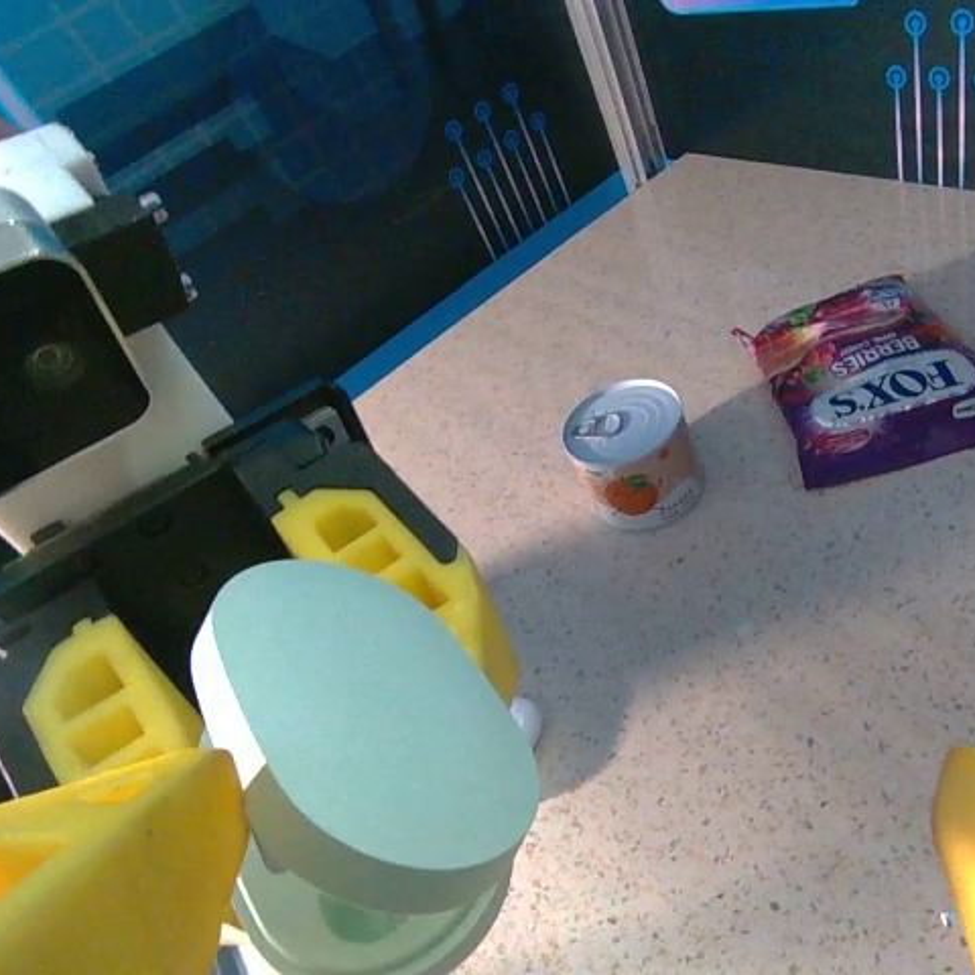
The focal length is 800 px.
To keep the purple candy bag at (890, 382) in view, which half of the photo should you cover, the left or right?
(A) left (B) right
A
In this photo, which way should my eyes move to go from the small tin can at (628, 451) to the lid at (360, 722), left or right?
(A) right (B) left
B
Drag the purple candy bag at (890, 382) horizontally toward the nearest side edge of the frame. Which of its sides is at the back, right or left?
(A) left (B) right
A
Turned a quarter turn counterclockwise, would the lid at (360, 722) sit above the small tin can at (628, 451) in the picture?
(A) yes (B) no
B
